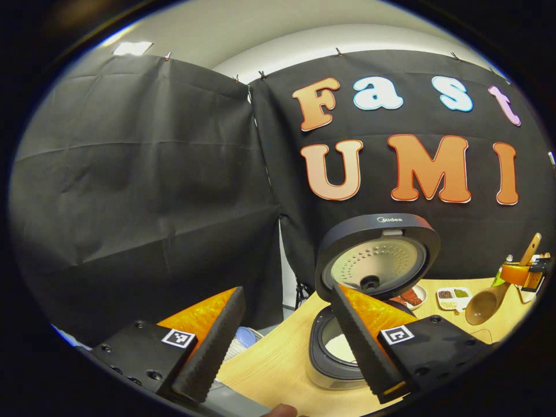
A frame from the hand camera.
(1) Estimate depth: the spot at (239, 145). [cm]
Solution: 93.9 cm from the camera.
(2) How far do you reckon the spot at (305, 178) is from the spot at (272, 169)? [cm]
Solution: Roughly 21.2 cm.
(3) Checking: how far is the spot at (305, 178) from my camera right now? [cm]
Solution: It's roughly 101.8 cm from the lens.
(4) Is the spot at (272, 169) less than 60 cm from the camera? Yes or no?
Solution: No.
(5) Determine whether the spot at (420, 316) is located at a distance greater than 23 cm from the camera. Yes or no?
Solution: Yes.
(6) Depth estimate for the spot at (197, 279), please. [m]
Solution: Somewhere near 0.642 m.
